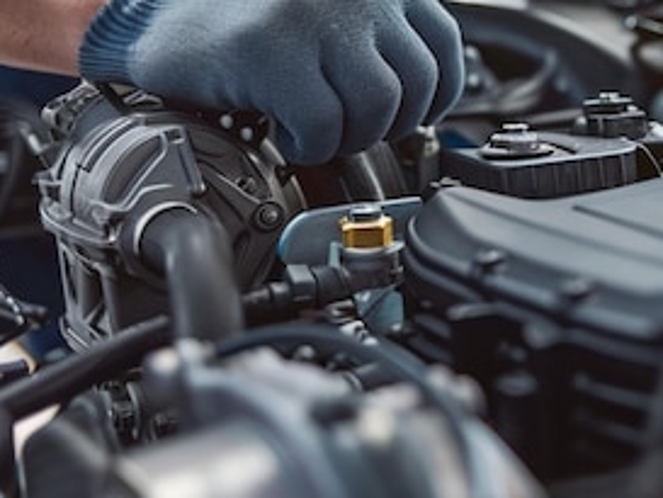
How far is the surface at (596, 370) from me, looking through this camera?
Answer: approx. 66.2 centimetres
dist the gray work glove near (287, 47) to the engine hose near (193, 275)?
Answer: approx. 13.0 centimetres
Depth to the engine hose near (193, 275), please.
Answer: approx. 74.0 centimetres
For the surface at (479, 278) and the surface at (363, 112), which is farther from the camera?
Answer: the surface at (363, 112)
If I drew a straight line from the surface at (363, 112) to the surface at (336, 285), how long would it be?
Answer: approx. 9.6 centimetres
please estimate depth for the gray work glove near (287, 47)
Answer: approx. 83.8 centimetres
